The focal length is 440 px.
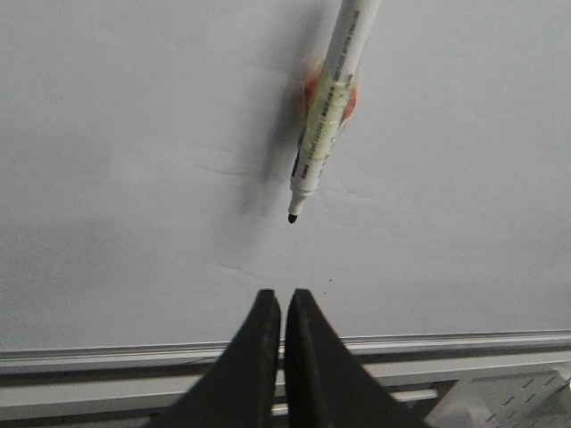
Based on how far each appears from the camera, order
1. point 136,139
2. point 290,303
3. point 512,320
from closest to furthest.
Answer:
point 290,303, point 136,139, point 512,320

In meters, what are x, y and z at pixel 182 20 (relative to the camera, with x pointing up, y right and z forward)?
(0.073, -0.043, 0.183)

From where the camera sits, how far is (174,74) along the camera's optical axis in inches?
7.67

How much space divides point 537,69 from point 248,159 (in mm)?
166

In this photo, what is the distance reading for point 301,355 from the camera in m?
0.084

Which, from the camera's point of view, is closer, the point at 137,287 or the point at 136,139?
the point at 136,139

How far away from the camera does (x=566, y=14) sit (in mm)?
228

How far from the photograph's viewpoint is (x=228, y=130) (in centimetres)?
21.8

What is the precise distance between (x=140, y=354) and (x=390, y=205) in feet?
0.657

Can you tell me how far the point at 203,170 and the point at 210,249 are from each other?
0.188ft

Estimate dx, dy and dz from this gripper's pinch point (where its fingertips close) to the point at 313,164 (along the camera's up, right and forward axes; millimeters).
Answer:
(48, 14, 97)

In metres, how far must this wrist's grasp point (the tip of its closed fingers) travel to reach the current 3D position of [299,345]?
0.031

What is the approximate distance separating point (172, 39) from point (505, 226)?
263 mm

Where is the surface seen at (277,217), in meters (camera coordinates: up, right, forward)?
(-0.012, -0.005, 0.261)

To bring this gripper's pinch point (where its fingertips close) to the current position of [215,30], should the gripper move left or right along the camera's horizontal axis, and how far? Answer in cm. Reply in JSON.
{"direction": "left", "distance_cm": 3.0}

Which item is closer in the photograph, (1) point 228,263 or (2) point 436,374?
(1) point 228,263

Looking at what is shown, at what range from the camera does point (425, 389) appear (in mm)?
480

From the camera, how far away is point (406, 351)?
0.394 meters

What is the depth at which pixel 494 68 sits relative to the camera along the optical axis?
0.774 feet

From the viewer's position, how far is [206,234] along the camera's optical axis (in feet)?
0.840

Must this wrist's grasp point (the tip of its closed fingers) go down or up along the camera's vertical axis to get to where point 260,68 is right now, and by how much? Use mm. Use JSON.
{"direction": "up", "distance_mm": 92}

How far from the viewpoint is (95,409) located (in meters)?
0.342

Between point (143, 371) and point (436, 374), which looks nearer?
point (143, 371)

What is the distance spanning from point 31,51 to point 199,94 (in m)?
0.067

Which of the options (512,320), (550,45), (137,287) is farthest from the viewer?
(512,320)

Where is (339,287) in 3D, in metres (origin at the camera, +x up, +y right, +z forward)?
(-0.066, 0.039, 0.317)

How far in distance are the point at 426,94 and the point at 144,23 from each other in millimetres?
143
